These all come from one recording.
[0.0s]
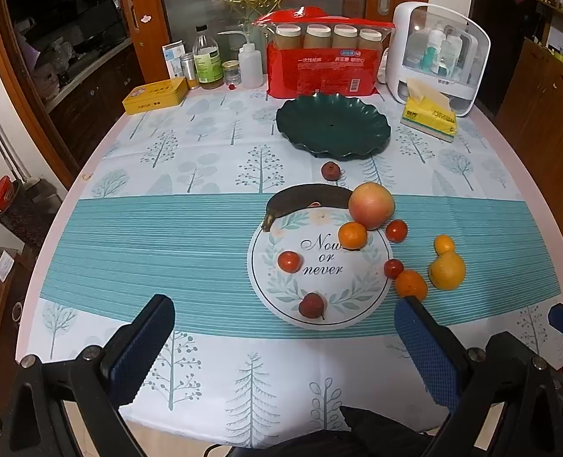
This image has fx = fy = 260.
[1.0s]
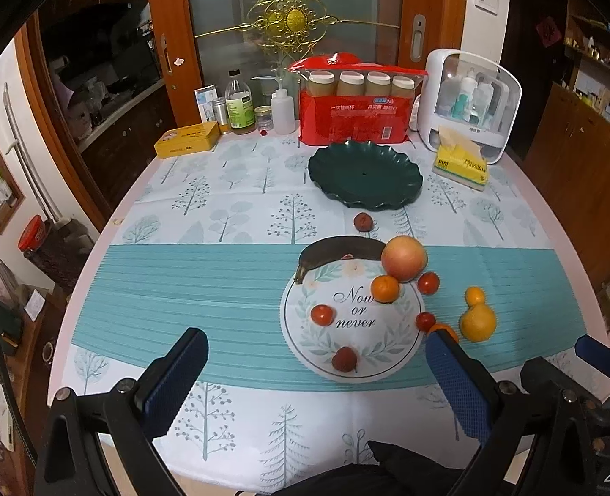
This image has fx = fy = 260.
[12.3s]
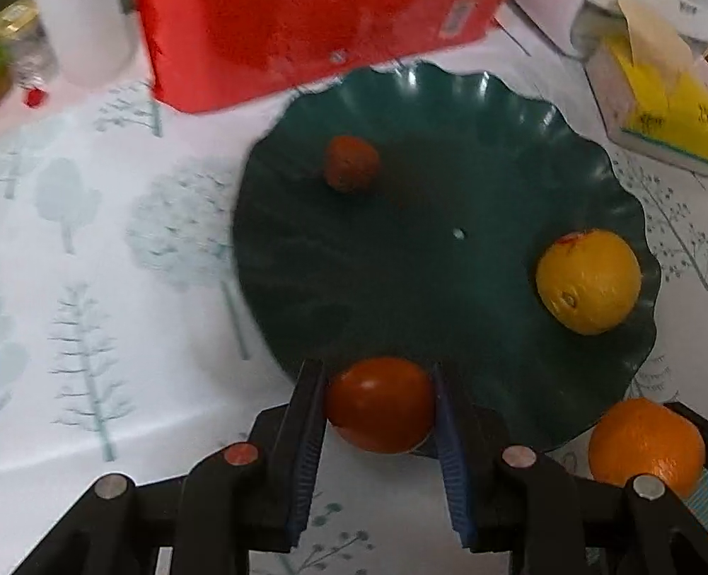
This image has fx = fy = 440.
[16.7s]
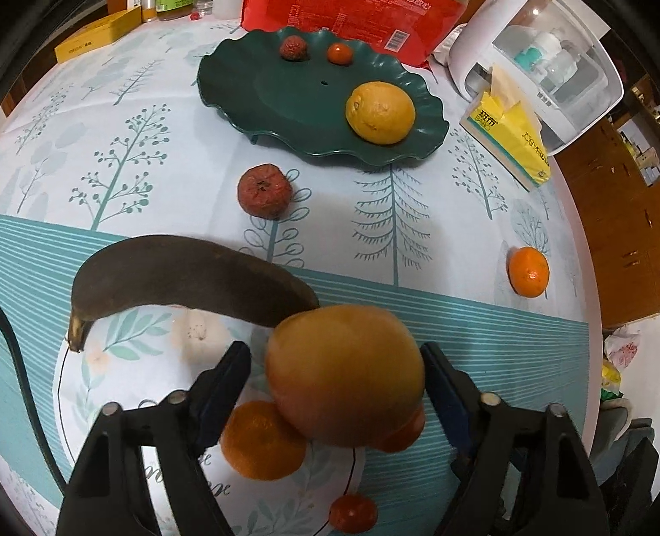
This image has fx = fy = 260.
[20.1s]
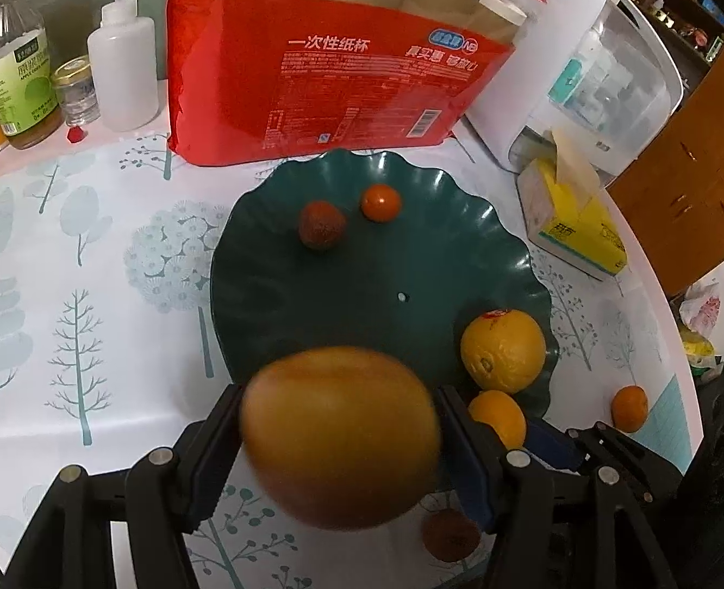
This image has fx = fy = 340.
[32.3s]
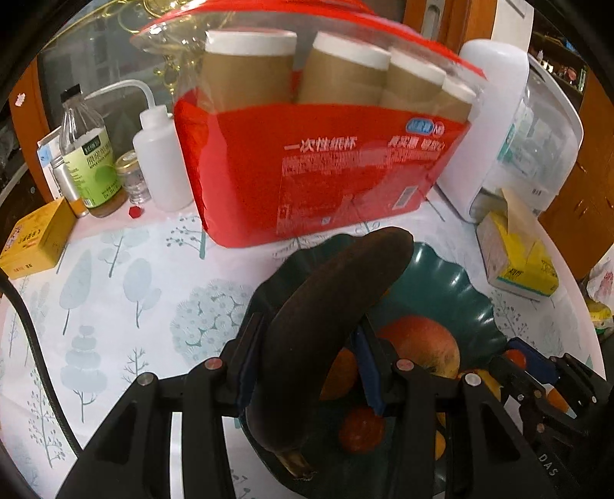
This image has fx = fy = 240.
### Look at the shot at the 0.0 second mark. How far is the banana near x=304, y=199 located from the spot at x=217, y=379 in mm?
~274 mm

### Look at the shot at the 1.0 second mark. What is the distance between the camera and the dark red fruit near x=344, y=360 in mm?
~280 mm

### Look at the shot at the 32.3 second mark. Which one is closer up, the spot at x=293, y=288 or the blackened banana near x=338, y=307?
The blackened banana near x=338, y=307

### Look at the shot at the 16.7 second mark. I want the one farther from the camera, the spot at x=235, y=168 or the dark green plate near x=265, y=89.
The dark green plate near x=265, y=89

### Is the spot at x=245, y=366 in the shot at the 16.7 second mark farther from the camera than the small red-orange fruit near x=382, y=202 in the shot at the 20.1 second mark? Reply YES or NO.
NO

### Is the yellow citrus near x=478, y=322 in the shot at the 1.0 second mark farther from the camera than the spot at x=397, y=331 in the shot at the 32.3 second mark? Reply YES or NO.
YES

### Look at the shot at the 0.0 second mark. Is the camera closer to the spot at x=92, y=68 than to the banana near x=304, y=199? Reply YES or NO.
NO

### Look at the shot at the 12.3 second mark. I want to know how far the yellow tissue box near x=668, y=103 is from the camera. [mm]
~247 mm

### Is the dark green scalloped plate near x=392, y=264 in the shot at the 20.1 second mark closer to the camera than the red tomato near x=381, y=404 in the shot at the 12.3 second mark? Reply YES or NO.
NO

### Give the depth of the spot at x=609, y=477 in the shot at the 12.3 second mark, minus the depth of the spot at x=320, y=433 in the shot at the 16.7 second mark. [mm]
41 mm

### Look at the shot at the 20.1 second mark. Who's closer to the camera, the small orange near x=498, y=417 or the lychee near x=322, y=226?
The small orange

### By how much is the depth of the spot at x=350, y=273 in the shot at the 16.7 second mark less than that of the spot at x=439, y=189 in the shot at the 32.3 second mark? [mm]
185 mm

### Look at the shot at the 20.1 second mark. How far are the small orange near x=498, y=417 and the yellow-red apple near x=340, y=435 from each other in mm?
~111 mm

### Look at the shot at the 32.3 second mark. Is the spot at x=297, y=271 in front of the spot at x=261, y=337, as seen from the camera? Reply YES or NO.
NO

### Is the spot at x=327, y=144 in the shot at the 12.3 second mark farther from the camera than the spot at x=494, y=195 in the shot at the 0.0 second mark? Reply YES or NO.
NO

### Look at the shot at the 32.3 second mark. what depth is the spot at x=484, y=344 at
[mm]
~168 mm

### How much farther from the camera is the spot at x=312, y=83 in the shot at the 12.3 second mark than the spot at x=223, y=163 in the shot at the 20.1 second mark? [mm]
40 mm

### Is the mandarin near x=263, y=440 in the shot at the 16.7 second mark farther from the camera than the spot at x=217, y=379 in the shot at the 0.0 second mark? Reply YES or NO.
NO

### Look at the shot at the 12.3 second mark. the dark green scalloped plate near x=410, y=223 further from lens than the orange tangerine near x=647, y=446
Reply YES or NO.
YES

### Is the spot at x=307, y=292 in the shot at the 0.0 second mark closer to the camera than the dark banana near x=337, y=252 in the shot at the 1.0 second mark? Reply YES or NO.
YES

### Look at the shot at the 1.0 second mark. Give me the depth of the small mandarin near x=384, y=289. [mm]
~329 mm

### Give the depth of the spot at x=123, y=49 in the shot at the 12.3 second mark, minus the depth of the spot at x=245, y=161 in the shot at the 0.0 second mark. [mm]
-208 mm

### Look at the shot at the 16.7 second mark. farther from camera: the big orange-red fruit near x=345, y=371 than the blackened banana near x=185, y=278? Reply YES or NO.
NO

